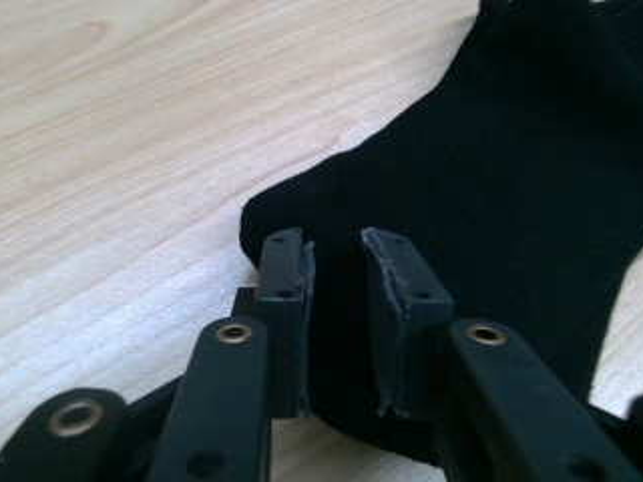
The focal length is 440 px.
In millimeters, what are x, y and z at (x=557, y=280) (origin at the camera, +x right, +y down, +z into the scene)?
(60, 10, 116)

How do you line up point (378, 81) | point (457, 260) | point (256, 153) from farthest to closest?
point (378, 81)
point (256, 153)
point (457, 260)

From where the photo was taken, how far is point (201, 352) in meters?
0.064

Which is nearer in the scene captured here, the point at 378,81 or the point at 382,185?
the point at 382,185

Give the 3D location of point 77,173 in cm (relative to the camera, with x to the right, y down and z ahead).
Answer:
(-7.8, -2.2, 13.4)

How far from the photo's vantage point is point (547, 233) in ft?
0.411

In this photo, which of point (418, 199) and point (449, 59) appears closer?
point (418, 199)

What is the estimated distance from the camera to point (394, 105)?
0.529ft

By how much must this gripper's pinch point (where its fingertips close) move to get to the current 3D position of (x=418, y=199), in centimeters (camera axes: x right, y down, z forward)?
(2.7, -2.0, 1.7)

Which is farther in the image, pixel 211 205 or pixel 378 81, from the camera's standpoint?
pixel 378 81

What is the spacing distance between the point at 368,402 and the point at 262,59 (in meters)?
0.131

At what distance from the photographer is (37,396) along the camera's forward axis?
103 mm

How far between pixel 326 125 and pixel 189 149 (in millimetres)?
48

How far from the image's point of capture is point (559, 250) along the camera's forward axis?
0.122 m

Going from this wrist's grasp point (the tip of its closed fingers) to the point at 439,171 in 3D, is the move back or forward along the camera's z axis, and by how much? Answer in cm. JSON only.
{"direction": "forward", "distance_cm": 2.4}

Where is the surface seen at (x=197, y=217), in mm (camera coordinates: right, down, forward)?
(-38, -7, 131)

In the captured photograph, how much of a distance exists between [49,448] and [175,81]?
137mm

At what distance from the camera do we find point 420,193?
0.132 m

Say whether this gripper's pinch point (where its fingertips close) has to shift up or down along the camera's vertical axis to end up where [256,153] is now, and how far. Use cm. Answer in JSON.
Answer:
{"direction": "up", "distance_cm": 3.7}

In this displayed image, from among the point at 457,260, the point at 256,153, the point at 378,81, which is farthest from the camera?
the point at 378,81

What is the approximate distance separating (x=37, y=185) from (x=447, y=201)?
12.6 cm

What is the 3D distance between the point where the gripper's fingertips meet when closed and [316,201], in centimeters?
2.2

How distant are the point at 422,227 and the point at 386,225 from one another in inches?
0.40

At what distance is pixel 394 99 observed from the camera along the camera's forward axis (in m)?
0.163

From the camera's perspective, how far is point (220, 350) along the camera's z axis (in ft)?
0.213

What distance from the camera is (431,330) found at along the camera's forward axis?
2.97 inches

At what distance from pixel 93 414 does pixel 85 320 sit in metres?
0.066
